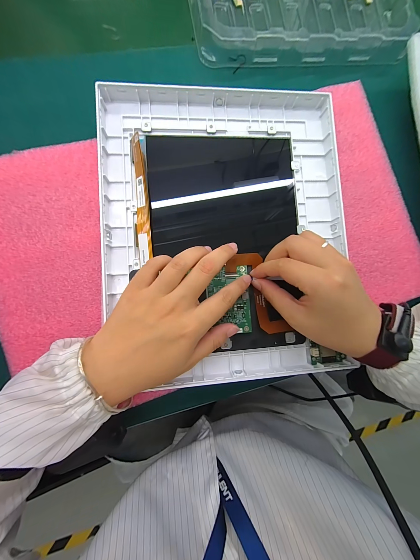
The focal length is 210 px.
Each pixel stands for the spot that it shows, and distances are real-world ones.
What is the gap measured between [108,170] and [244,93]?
170 millimetres

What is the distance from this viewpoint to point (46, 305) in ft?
0.718

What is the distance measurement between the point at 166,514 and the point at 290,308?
0.728 feet

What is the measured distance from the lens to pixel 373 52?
29.4 centimetres

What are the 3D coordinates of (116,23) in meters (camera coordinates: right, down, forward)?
(-0.186, -0.511, 0.420)

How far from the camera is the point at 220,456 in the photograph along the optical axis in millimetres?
228

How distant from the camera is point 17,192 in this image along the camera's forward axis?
0.221 m

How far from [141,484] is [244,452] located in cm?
11.0

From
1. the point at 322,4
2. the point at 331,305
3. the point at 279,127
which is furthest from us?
the point at 322,4

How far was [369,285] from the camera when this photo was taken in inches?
10.31

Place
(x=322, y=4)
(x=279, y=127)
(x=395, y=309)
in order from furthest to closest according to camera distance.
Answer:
(x=322, y=4)
(x=279, y=127)
(x=395, y=309)

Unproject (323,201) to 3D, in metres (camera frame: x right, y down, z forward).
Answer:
(0.136, -0.094, 0.254)

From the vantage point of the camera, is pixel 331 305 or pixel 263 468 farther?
pixel 263 468

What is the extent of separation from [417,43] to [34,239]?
524 millimetres

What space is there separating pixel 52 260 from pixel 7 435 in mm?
153

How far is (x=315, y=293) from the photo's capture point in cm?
16.3

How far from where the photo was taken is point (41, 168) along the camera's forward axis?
0.226 metres

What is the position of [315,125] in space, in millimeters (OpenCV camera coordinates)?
(127, -185, 253)

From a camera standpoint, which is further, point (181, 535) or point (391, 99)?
point (391, 99)

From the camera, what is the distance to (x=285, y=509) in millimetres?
187

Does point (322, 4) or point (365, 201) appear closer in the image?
point (365, 201)

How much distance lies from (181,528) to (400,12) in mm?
671

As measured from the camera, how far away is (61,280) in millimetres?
222
